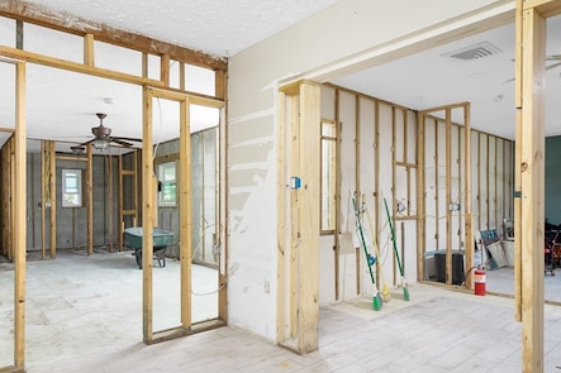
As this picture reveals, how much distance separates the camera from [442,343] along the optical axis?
11.6ft

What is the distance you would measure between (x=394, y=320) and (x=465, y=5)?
3072 mm

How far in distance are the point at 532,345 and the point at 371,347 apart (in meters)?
1.54

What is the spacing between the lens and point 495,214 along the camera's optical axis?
8.98m

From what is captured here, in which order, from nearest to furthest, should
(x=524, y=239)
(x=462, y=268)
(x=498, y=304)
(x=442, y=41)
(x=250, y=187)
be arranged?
(x=524, y=239) < (x=442, y=41) < (x=250, y=187) < (x=498, y=304) < (x=462, y=268)

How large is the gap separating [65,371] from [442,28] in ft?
11.1

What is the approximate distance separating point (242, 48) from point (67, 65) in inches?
62.1

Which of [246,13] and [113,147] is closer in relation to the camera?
[246,13]

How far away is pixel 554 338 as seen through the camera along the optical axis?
3.83m

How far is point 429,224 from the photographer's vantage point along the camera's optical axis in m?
6.57

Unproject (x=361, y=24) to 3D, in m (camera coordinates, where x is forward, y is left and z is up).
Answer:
(2.80, -0.54, 1.11)

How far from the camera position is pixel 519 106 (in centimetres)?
209

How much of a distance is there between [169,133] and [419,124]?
4.73m

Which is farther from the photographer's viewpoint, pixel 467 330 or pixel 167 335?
pixel 467 330

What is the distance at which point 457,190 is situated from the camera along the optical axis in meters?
6.93

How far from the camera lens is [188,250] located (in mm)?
3512

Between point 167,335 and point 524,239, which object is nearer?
point 524,239

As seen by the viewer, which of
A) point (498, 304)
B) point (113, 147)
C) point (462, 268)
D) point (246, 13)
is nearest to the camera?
point (246, 13)

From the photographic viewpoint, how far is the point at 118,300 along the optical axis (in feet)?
15.1

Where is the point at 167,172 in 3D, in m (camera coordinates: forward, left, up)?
(8.49, 2.58, 0.31)

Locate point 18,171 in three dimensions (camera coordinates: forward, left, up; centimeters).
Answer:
(259, 190, 11)

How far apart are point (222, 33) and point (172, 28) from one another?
1.38ft

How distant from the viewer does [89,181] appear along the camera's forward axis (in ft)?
28.4
